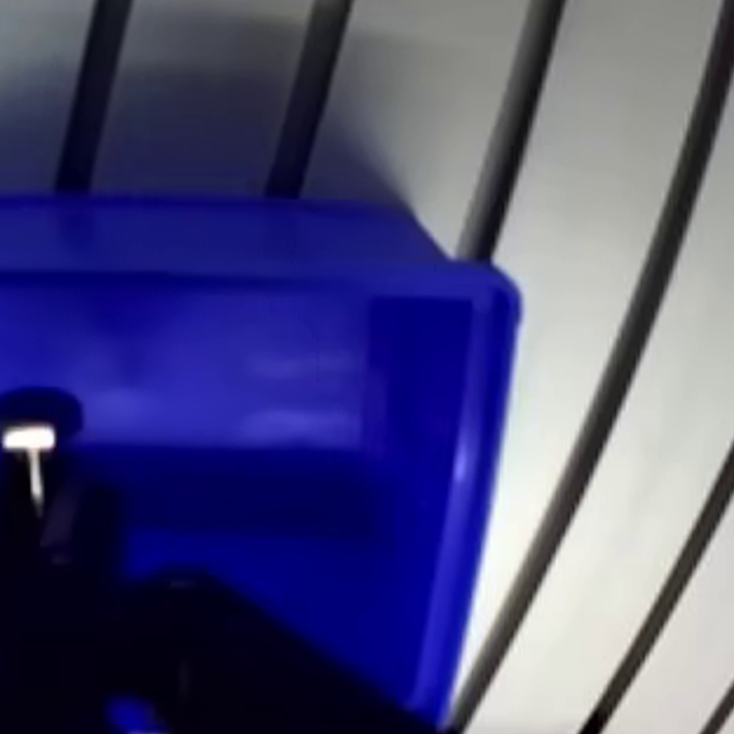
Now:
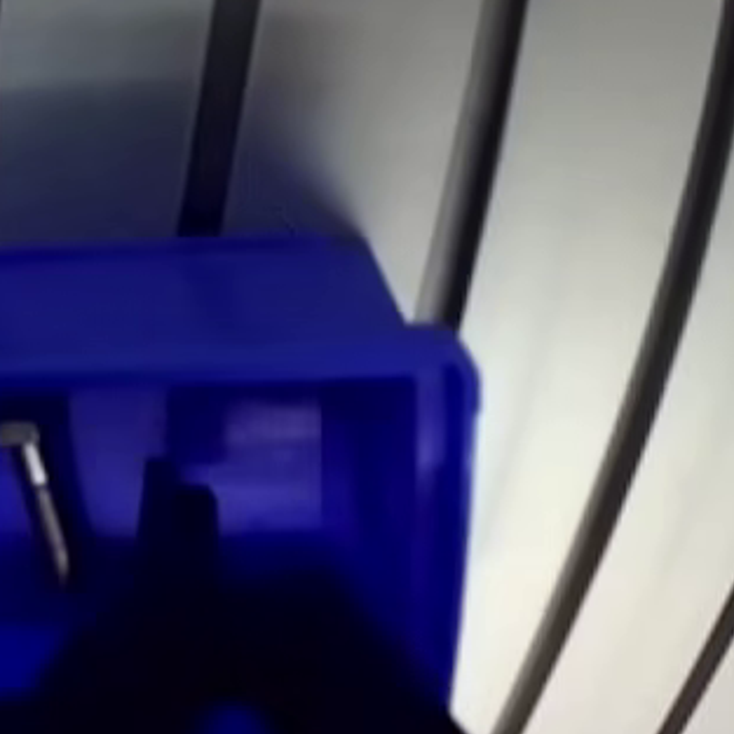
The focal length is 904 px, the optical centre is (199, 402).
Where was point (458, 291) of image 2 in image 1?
[486, 252]
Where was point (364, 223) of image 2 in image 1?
[413, 199]
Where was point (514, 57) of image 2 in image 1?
[541, 78]
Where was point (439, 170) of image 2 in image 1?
[476, 161]
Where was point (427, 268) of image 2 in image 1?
[462, 235]
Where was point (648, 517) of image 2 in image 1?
[623, 461]
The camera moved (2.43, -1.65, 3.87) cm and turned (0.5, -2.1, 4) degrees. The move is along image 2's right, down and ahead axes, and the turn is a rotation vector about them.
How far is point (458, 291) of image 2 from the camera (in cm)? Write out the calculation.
Same point in image 1: (486, 252)
Lens distortion: too large to triangulate
Depth by eye ≈ 17.7 cm
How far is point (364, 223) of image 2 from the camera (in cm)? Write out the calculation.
Same point in image 1: (413, 199)
Lens distortion: too large to triangulate
Depth by eye ≈ 17.0 cm
